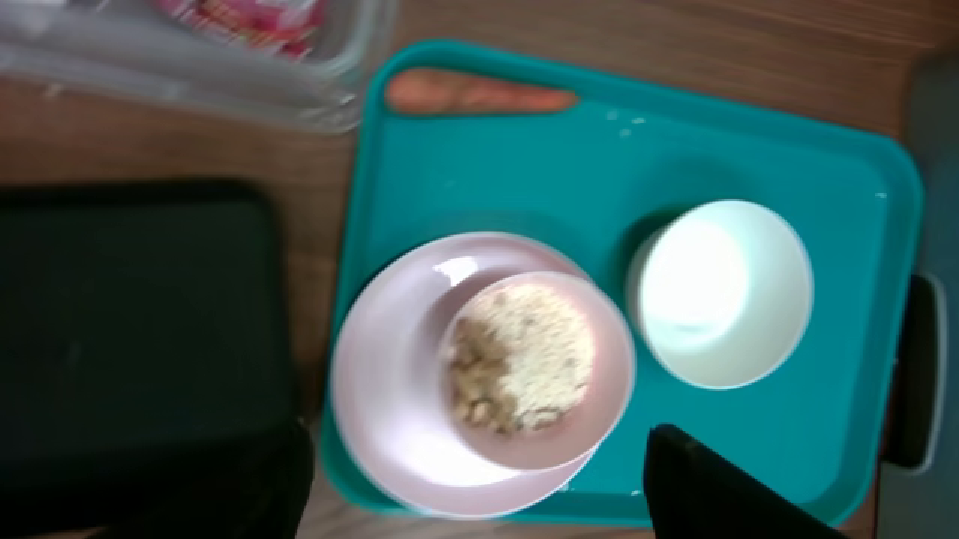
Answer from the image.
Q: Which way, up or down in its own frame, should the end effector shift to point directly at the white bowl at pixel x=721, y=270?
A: down
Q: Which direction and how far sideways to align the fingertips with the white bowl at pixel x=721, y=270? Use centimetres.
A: right 17.1 centimetres
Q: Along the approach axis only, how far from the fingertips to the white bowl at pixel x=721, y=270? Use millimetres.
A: 240 millimetres
